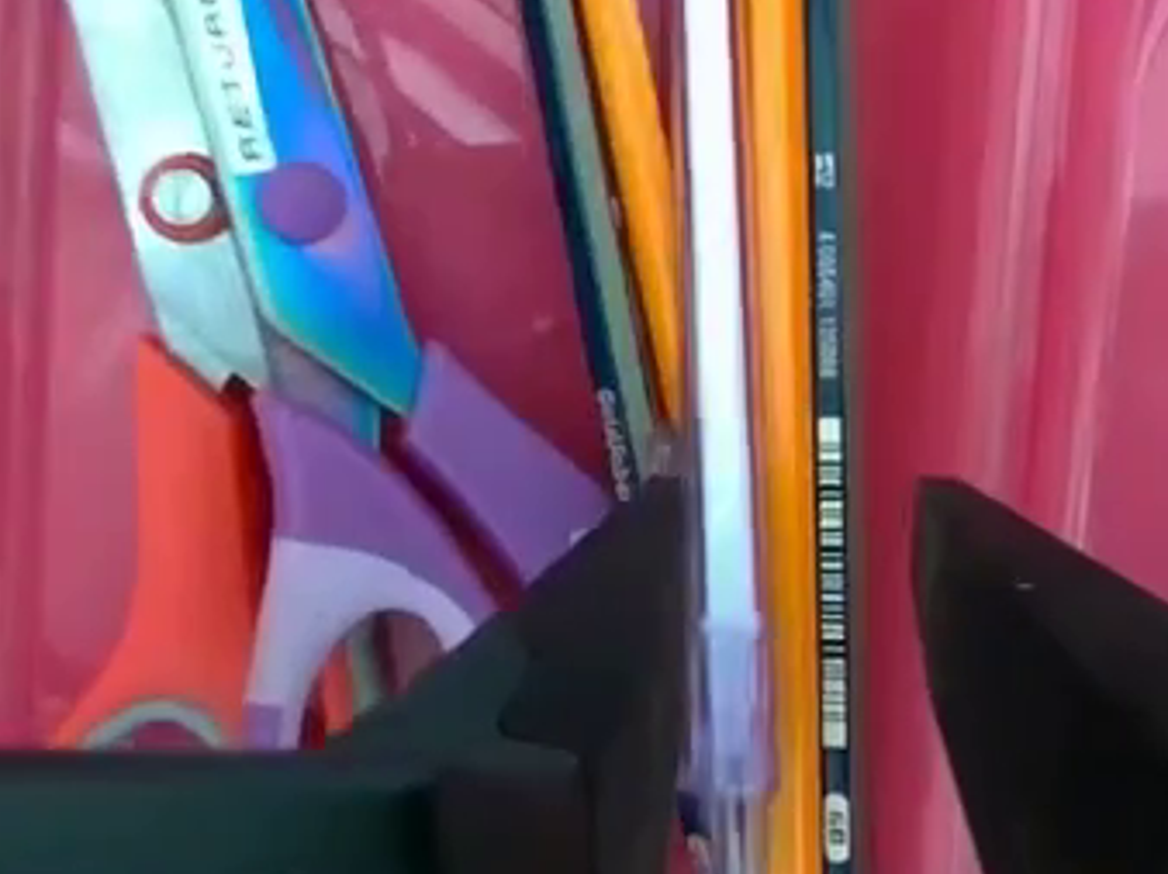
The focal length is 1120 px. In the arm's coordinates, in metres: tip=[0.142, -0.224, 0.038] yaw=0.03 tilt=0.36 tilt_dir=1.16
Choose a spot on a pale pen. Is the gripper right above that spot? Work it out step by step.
Pale pen: at (699, 219)
Spot straight below the gripper: (741, 467)
Gap right in the image ≈ -0.005 m
Gap up in the image ≈ 0.030 m
Image right, in the arm's axes = (cos(yaw), sin(yaw)) = (cos(0.03), sin(0.03)) = (1.000, 0.030)
Image up, in the arm's axes = (-sin(yaw), cos(yaw)) = (-0.030, 1.000)
Move = gap right × image right + gap up × image up = -0.005 × (1.000, 0.030) + 0.030 × (-0.030, 1.000) = (-0.006, 0.030) m
Goal = tip + move = (0.142, -0.224) + (-0.006, 0.030) = (0.136, -0.194) m
Length of the move = √((-0.006)² + 0.030²) = 0.031 m
Lined up (within 0.02 m)? 0.031 ≥ 0.02, so no
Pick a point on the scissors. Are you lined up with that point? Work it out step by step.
Scissors: at (253, 250)
Spot straight below the gripper: (741, 467)
Gap right in the image ≈ -0.057 m
Gap up in the image ≈ 0.027 m
Image right, in the arm's axes = (cos(yaw), sin(yaw)) = (cos(0.03), sin(0.03)) = (1.000, 0.030)
Image up, in the arm's axes = (-sin(yaw), cos(yaw)) = (-0.030, 1.000)
Move = gap right × image right + gap up × image up = -0.057 × (1.000, 0.030) + 0.027 × (-0.030, 1.000) = (-0.058, 0.025) m
Goal = tip + move = (0.142, -0.224) + (-0.058, 0.025) = (0.084, -0.199) m
Length of the move = √((-0.058)² + 0.025²) = 0.063 m
Lined up (within 0.02 m)? 0.063 ≥ 0.02, so no
